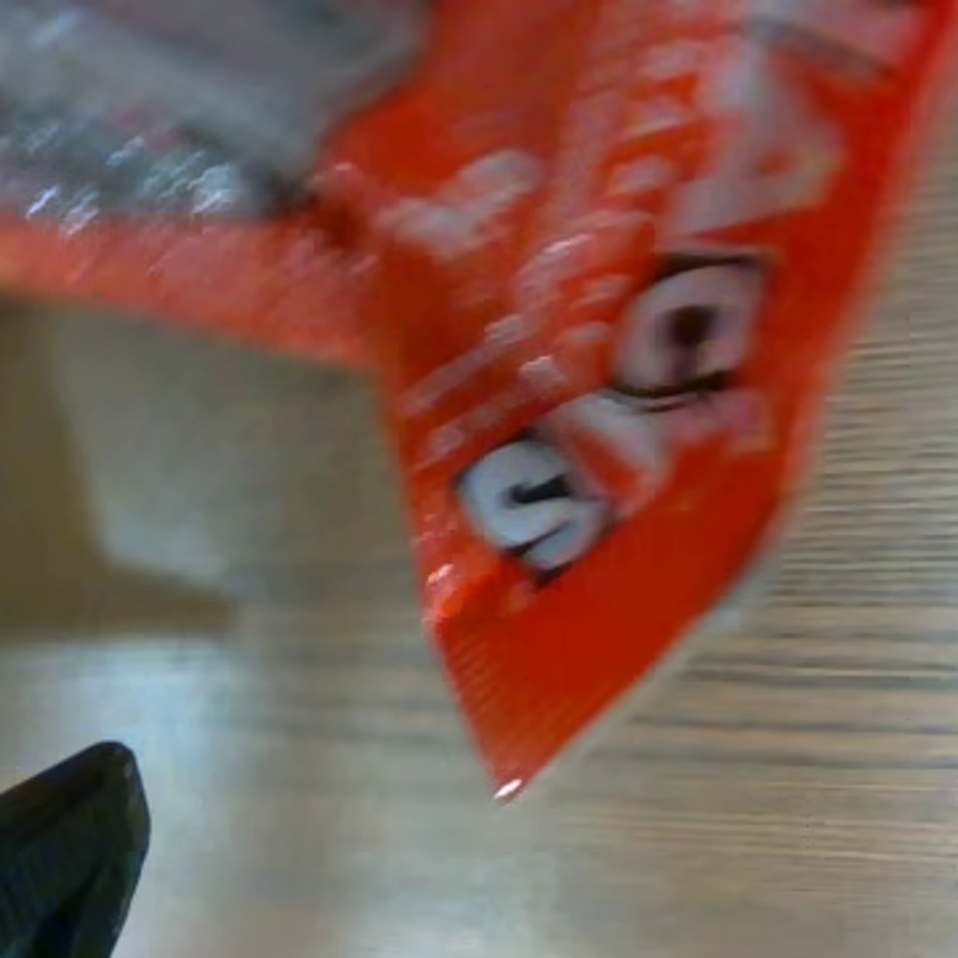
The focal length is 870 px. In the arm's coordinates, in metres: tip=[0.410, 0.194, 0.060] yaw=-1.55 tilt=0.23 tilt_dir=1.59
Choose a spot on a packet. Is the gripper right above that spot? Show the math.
Packet: at (578, 240)
Spot straight below the gripper: (589, 701)
Error right in the image ≈ -0.005 m
Error up in the image ≈ 0.054 m
Image right, in the arm's axes = (cos(yaw), sin(yaw)) = (cos(-1.55), sin(-1.55)) = (0.021, -1.000)
Image up, in the arm's axes = (-sin(yaw), cos(yaw)) = (1.000, 0.021)
Move = error right * image right + error up * image up = -0.005 * (0.021, -1.000) + 0.054 * (1.000, 0.021) = (0.054, 0.006) m
Target = tip + move = (0.410, 0.194) + (0.054, 0.006) = (0.464, 0.200) m
Distance to move = sqrt(0.054^2 + 0.006^2) = 0.054 m
Lined up (within 0.02 m)? 0.054 >= 0.02, so no
